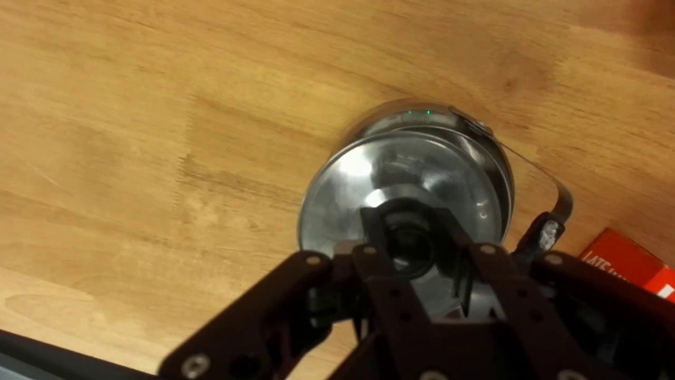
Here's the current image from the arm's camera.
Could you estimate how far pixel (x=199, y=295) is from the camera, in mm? 337 mm
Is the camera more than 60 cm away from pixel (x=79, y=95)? nope
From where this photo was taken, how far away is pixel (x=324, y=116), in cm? 27.5 cm
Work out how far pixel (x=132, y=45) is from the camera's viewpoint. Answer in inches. 10.7 in
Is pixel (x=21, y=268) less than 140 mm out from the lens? nope
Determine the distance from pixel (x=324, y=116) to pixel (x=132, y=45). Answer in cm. 14.4 cm
